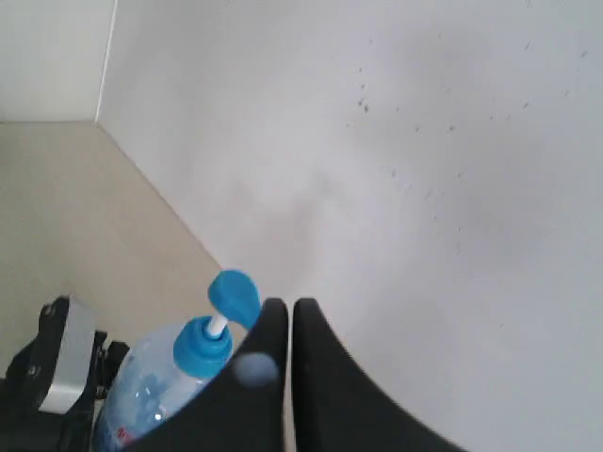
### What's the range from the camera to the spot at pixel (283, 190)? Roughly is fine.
56 centimeters

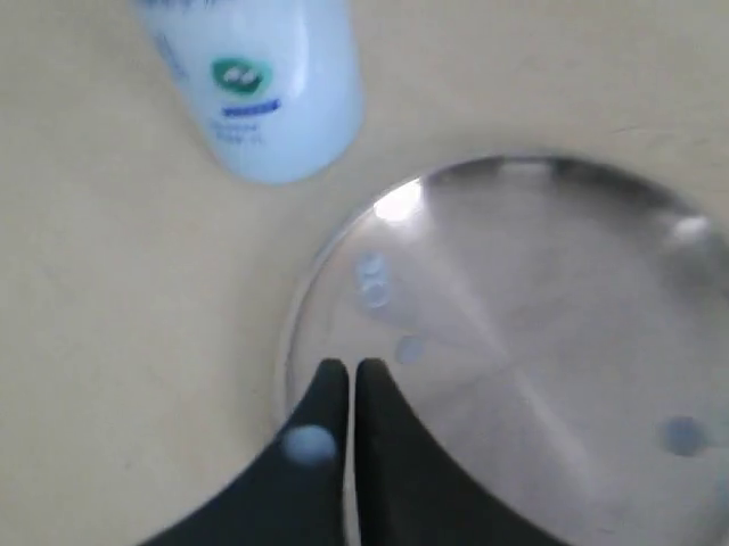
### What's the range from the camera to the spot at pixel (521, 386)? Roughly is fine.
25 centimeters

